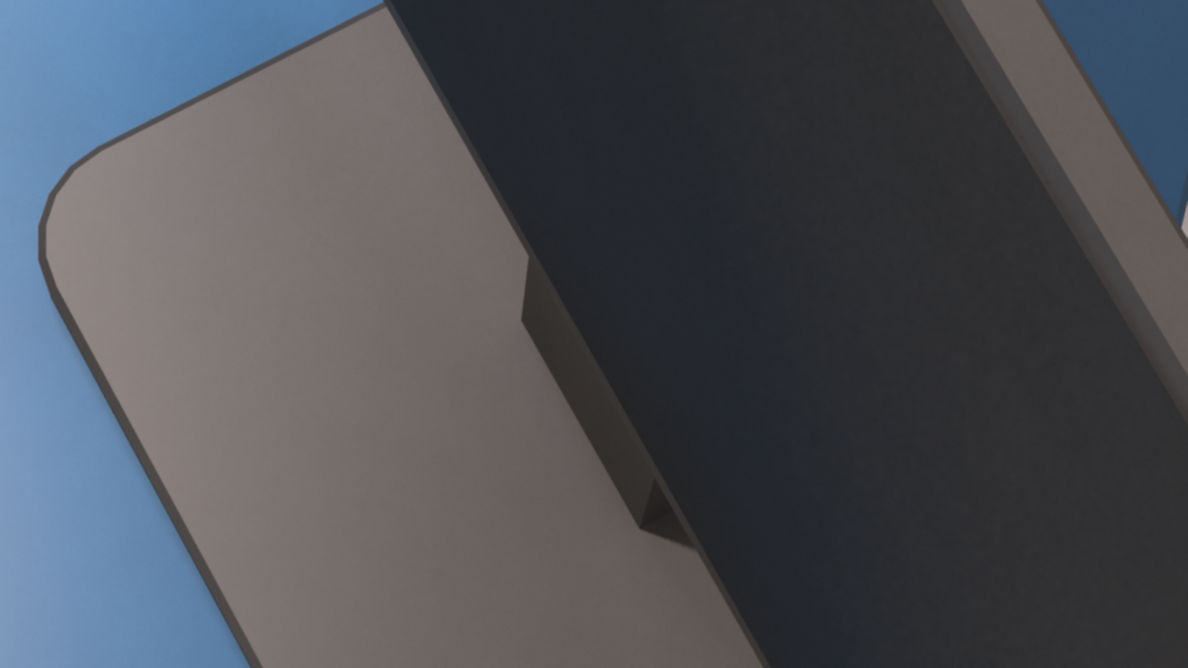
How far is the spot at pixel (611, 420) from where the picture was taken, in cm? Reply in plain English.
It's about 85 cm away.

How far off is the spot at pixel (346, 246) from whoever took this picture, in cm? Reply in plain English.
Around 90 cm.

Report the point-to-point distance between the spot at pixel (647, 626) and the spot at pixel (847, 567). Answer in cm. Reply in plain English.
It comes to 24 cm.

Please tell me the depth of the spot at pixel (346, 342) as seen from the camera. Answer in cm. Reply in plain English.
89 cm or so.

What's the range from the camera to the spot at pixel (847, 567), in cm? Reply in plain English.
I'd estimate 64 cm.

